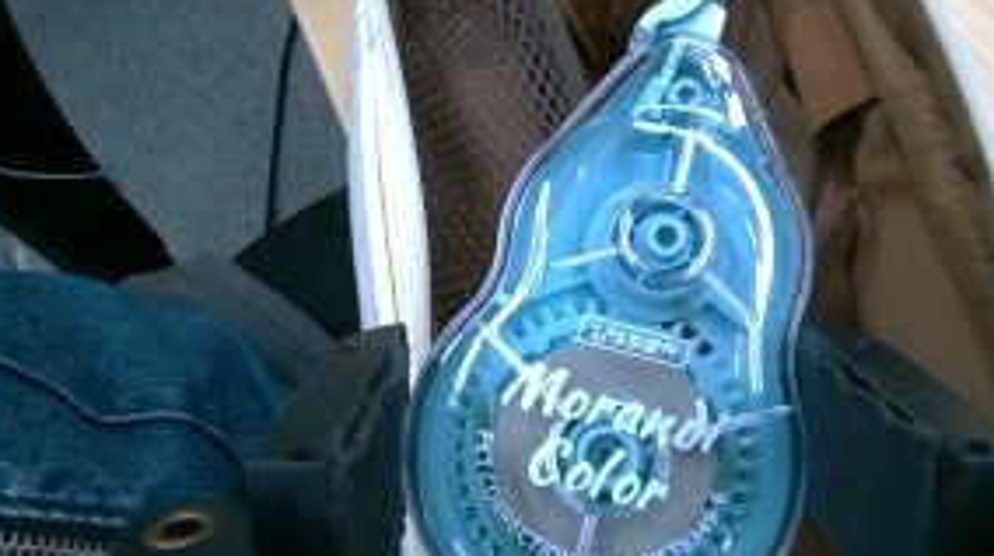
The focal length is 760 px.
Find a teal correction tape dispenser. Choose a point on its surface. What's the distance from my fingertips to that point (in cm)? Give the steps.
Where the fingertips would meet: pixel (594, 365), depth ≈ 11.2 cm
Teal correction tape dispenser: pixel (603, 424), depth ≈ 9.5 cm
Ahead = object depth − fingertip depth = 9.5 − 11.2 = -1.7 cm
Right of the fingertips ≈ 0.0 cm
Down from the fingertips ≈ 0.6 cm
Total distance = √(ahead² + right² + down²) = √((-1.7)² + 0.0² + 0.6²) = 1.8 cm
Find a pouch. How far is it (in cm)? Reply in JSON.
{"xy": [491, 33], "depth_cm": 19.1}
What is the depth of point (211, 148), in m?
1.081
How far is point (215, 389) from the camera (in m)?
0.246
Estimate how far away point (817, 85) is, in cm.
14.8
